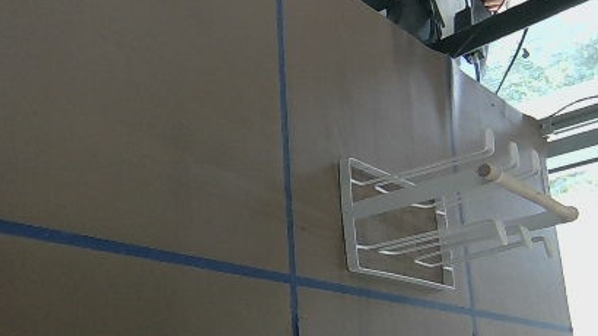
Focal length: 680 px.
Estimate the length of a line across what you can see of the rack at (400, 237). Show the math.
Physical size ≈ 21.6 cm
Edges: (344, 234), (544, 194)
Size in the image = √((544 - 344)² + (234 - 194)²) = 204 px
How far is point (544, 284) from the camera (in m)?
1.180
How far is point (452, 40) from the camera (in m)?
1.179
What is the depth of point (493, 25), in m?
1.134
